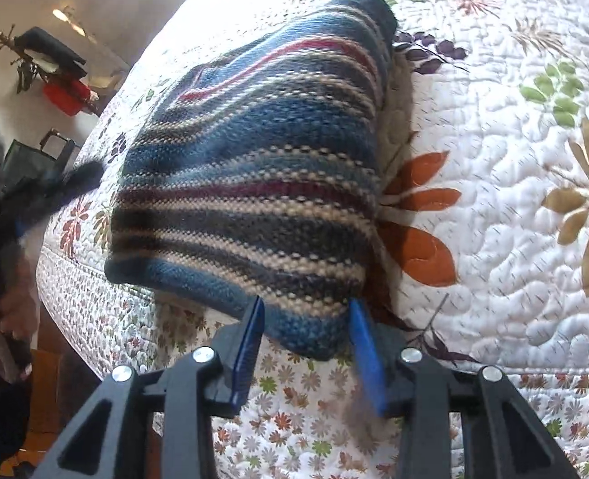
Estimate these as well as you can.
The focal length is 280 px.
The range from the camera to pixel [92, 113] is 177.1 cm.
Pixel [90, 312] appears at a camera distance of 34.2 cm.
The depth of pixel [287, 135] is 12.8 cm.
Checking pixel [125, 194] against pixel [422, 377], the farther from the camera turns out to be pixel [125, 194].
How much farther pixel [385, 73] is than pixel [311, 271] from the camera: 5.6 cm.
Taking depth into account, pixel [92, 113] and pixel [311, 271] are 267.5 cm apart.
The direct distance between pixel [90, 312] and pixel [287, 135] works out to 41.9 cm.
